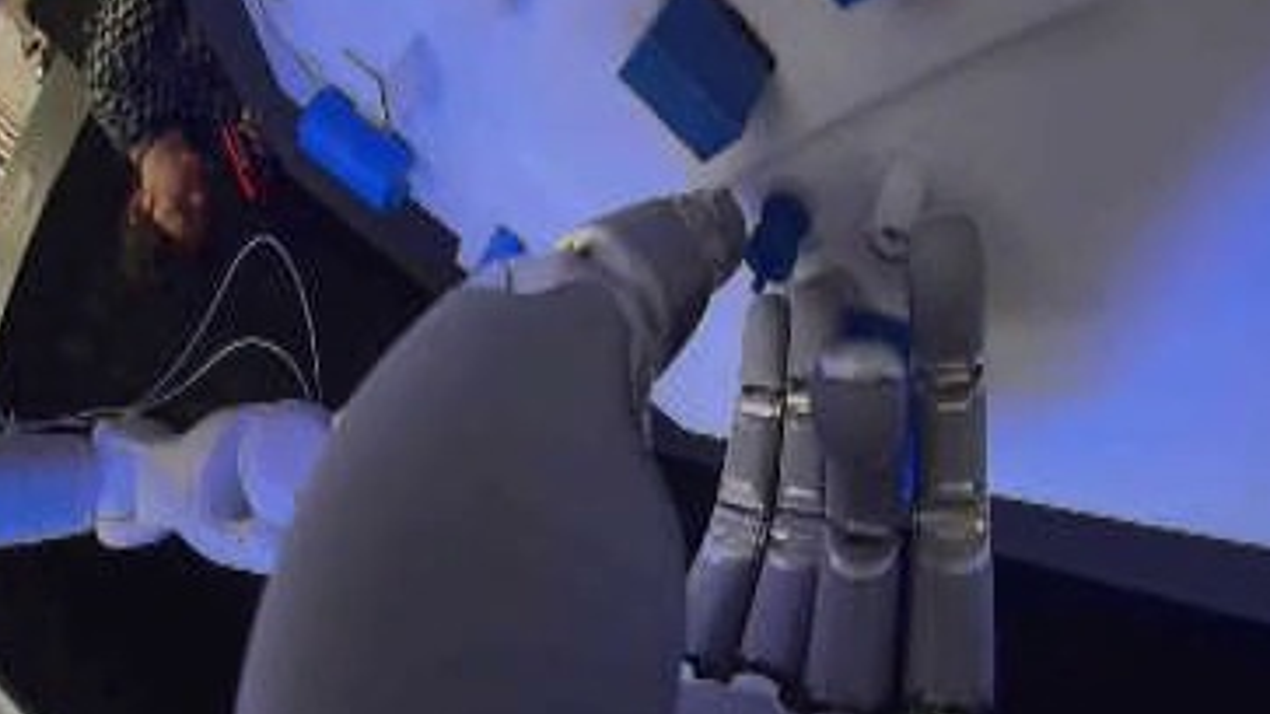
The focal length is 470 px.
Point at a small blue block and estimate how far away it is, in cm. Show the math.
Location: (701, 68)
Edges: (655, 20), (746, 111)
Apparent span = √((746 − 655)² + (111 − 20)²) = 129 px
Actual span ≈ 2.0 cm
Distance = focal length × actual span ÷ apparent span = 470 × 2.0 ÷ 129 = 7.3 cm
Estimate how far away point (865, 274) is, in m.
0.116
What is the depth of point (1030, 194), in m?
0.067
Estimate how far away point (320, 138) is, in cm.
19.4
